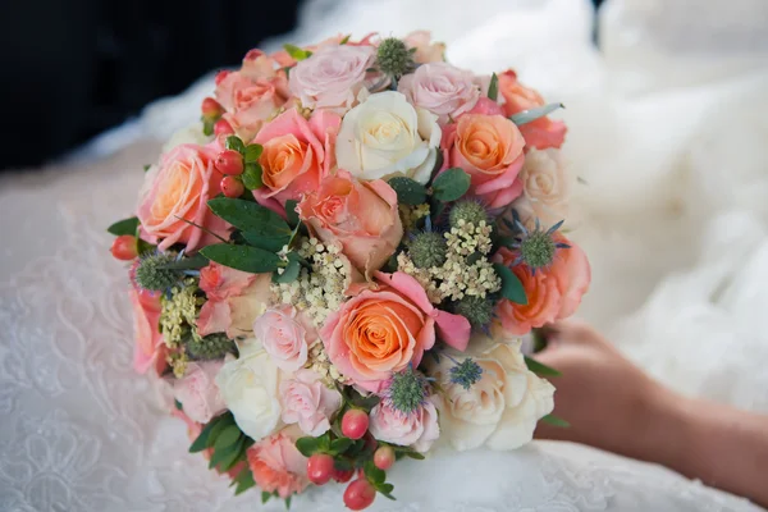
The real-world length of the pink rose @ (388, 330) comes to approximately 69 mm.
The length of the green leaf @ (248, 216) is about 43 mm.
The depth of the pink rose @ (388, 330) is 559 mm.
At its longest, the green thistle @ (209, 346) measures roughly 26 mm.
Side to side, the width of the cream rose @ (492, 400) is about 59 mm.
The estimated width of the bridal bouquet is 253 mm.
